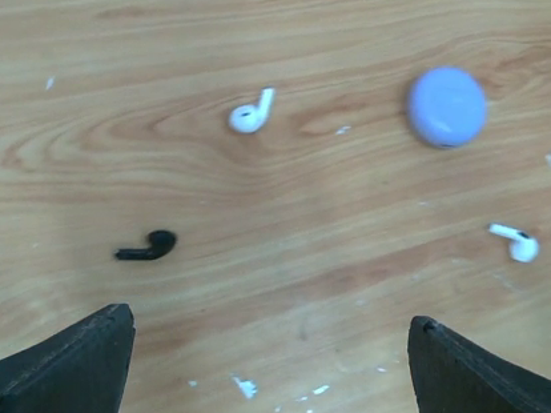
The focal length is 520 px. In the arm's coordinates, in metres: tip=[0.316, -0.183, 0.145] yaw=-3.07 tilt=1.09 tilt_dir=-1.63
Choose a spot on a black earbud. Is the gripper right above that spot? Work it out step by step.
Black earbud: at (159, 243)
Where the gripper would land: (208, 341)
Offset right in the picture ~ -0.029 m
Offset up in the picture ~ 0.049 m
Picture right, in the arm's axes = (cos(yaw), sin(yaw)) = (cos(-3.07), sin(-3.07)) = (-0.997, -0.072)
Picture up, in the arm's axes = (-sin(yaw), cos(yaw)) = (0.072, -0.997)
Move = offset right * picture right + offset up * picture up = -0.029 * (-0.997, -0.072) + 0.049 * (0.072, -0.997) = (0.032, -0.047) m
New position = tip + move = (0.316, -0.183) + (0.032, -0.047) = (0.348, -0.230) m
Length of the move = sqrt(0.032**2 + (-0.047)**2) = 0.057 m
Lined up (within 0.02 m)? 0.057 >= 0.02, so no
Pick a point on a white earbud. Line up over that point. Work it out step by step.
White earbud: at (253, 113)
Where the gripper would land: (208, 341)
Offset right in the picture ~ 0.018 m
Offset up in the picture ~ 0.125 m
Picture right, in the arm's axes = (cos(yaw), sin(yaw)) = (cos(-3.07), sin(-3.07)) = (-0.997, -0.072)
Picture up, in the arm's axes = (-sin(yaw), cos(yaw)) = (0.072, -0.997)
Move = offset right * picture right + offset up * picture up = 0.018 * (-0.997, -0.072) + 0.125 * (0.072, -0.997) = (-0.009, -0.126) m
New position = tip + move = (0.316, -0.183) + (-0.009, -0.126) = (0.307, -0.309) m
Length of the move = sqrt((-0.009)**2 + (-0.126)**2) = 0.126 m
Lined up before moving (within 0.02 m)? 0.126 >= 0.02, so no
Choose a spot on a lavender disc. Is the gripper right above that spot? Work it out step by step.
Lavender disc: at (447, 105)
Where the gripper would land: (208, 341)
Offset right in the picture ~ 0.134 m
Offset up in the picture ~ 0.142 m
Picture right, in the arm's axes = (cos(yaw), sin(yaw)) = (cos(-3.07), sin(-3.07)) = (-0.997, -0.072)
Picture up, in the arm's axes = (-sin(yaw), cos(yaw)) = (0.072, -0.997)
Move = offset right * picture right + offset up * picture up = 0.134 * (-0.997, -0.072) + 0.142 * (0.072, -0.997) = (-0.123, -0.151) m
New position = tip + move = (0.316, -0.183) + (-0.123, -0.151) = (0.193, -0.334) m
Length of the move = sqrt((-0.123)**2 + (-0.151)**2) = 0.195 m
Lined up (within 0.02 m)? 0.195 >= 0.02, so no
